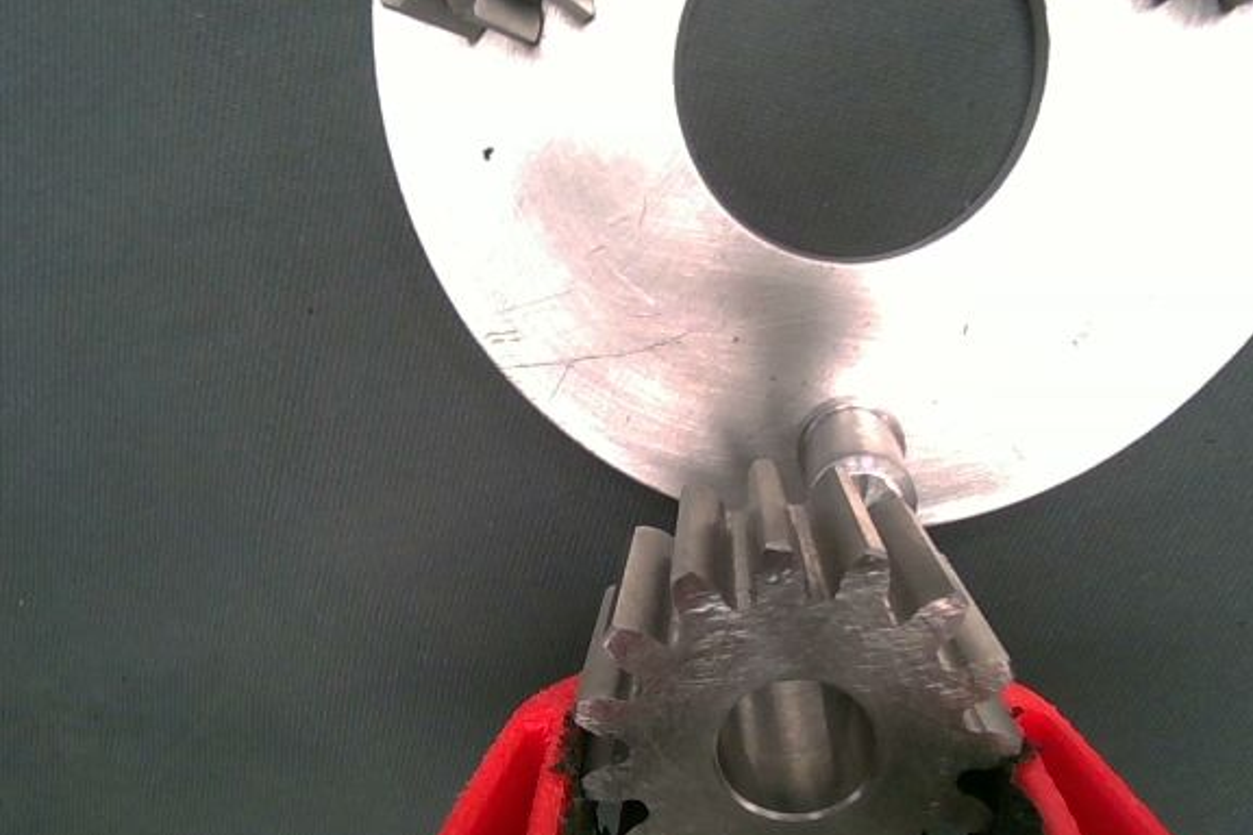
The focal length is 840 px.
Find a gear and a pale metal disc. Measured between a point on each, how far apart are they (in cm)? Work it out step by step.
Gear: pixel (805, 659), depth ≈ 7.4 cm
Pale metal disc: pixel (1177, 181), depth ≈ 11.5 cm
Offset in the image plane ≈ 8.1 cm
Depth offset = 11.5 - 7.4 = 4.1 cm
Straight-line distance = sqrt(offset in the image plane^2 + depth offset^2) = sqrt(8.1^2 + 4.1^2) = 9.1 cm
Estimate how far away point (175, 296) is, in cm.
14.5
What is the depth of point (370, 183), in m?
0.134
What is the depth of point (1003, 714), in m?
0.078
